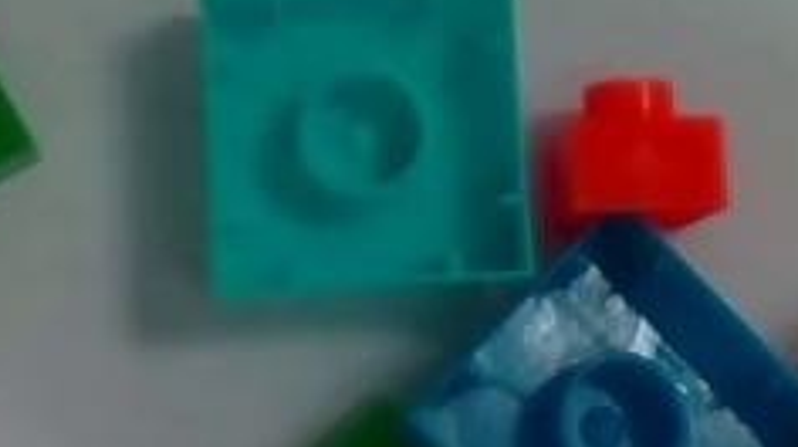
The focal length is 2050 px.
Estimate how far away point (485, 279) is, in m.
0.20
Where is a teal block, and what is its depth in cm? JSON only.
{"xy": [363, 89], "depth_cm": 20.6}
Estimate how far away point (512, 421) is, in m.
0.20
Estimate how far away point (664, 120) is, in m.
0.20
